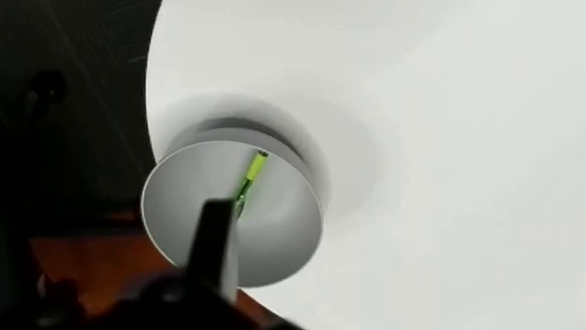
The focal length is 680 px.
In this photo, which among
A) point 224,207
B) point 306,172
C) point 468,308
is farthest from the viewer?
point 468,308

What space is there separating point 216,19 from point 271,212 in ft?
0.670

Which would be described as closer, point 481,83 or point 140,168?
point 481,83

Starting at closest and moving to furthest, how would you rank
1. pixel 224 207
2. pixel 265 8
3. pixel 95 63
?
pixel 224 207 < pixel 265 8 < pixel 95 63

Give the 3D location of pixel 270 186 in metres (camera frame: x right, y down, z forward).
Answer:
(-0.022, 0.022, 0.676)

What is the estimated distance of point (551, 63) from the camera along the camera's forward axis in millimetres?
587

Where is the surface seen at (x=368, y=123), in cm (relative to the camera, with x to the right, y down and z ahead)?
(7.0, -3.9, 63.6)

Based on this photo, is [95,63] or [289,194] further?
[95,63]

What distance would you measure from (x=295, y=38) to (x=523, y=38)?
0.193 meters

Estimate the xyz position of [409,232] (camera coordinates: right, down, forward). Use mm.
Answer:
(119, 69, 703)

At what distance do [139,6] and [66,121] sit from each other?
332mm

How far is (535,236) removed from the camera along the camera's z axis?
689 millimetres

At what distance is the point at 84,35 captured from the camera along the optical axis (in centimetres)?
138.8

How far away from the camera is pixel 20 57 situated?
142.3 centimetres

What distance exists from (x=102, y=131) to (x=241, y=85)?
0.959 metres

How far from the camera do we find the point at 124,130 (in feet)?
4.933

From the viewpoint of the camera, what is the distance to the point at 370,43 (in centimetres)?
59.1

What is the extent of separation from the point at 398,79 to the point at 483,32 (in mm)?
83

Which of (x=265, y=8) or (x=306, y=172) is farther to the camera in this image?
(x=306, y=172)

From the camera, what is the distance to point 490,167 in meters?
0.649

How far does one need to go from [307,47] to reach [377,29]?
0.206 ft

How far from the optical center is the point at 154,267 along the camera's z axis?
1674mm

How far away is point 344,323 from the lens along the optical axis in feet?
2.579
